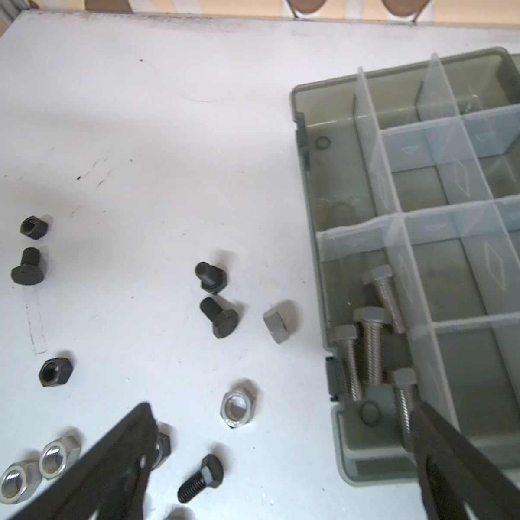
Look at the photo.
Q: How far apart are the jaw tips and the translucent grey containers located at 455,216?
A: About 19.3 cm.
